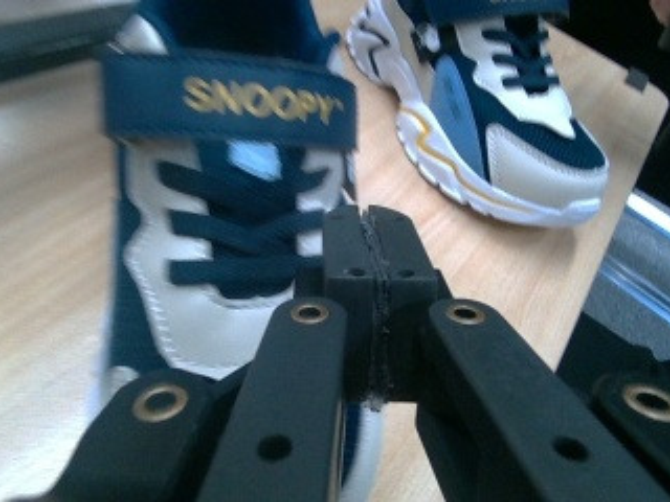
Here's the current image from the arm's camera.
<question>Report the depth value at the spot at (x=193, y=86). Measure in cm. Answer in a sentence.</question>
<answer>The distance between the lens and the spot at (x=193, y=86) is 10.9 centimeters.</answer>
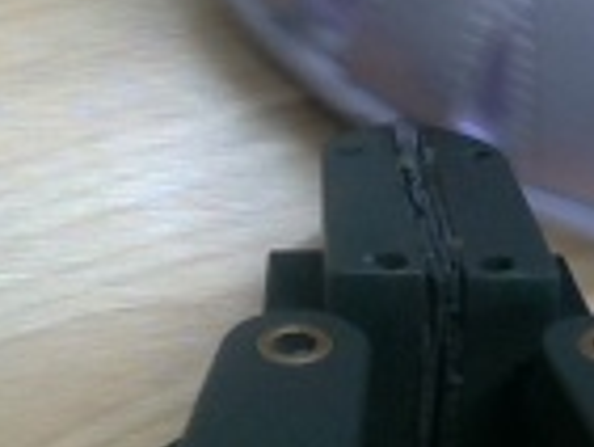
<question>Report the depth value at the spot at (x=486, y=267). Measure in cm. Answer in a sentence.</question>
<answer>The distance between the lens and the spot at (x=486, y=267) is 8.0 centimeters.</answer>
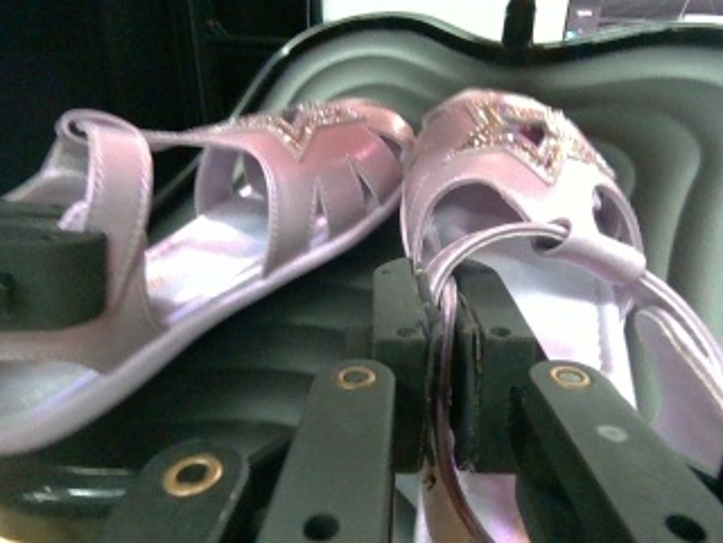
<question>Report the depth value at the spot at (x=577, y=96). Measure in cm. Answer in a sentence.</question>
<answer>The distance between the lens and the spot at (x=577, y=96) is 22.1 centimeters.</answer>
